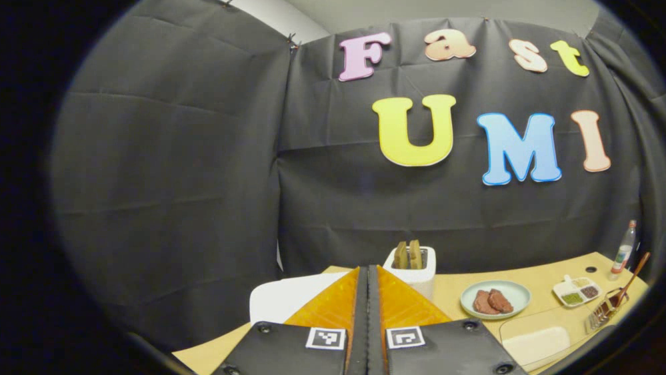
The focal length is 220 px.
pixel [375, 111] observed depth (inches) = 35.3
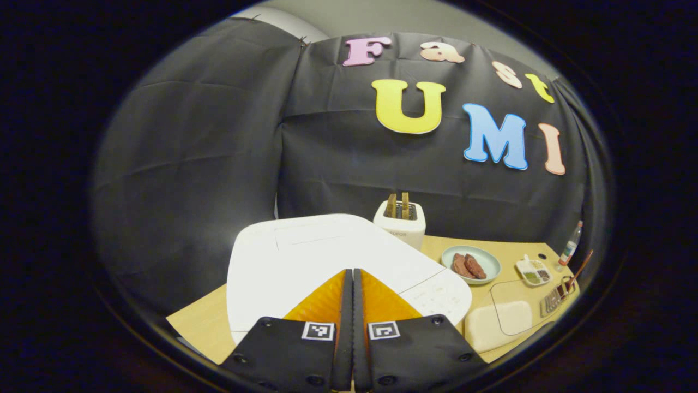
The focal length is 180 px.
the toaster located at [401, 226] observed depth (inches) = 16.9
